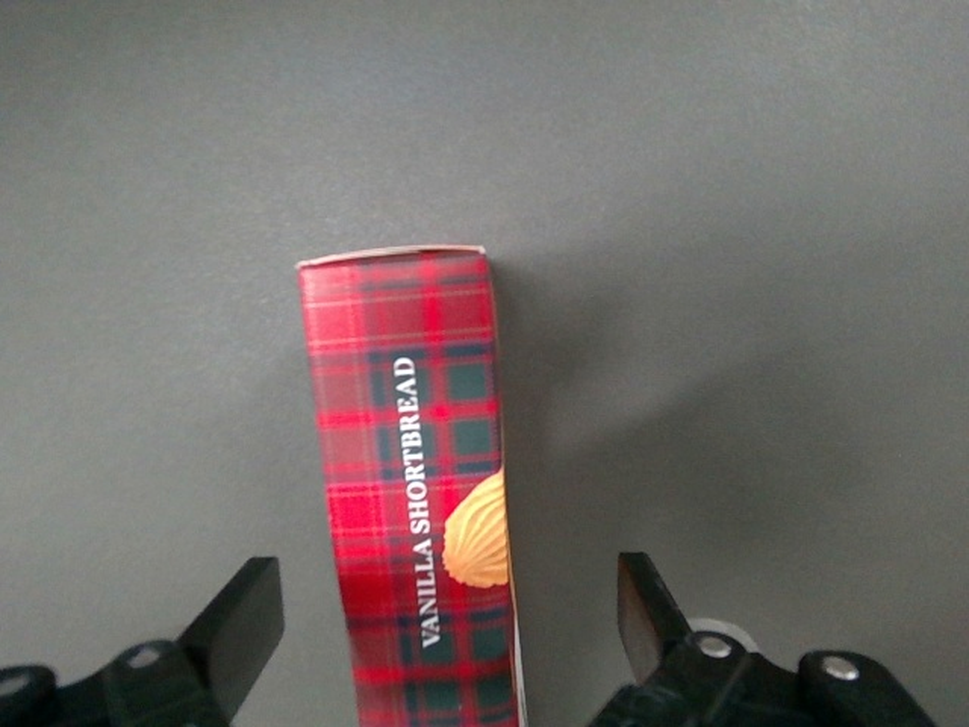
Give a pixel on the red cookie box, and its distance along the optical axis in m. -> [417, 483], 0.129 m
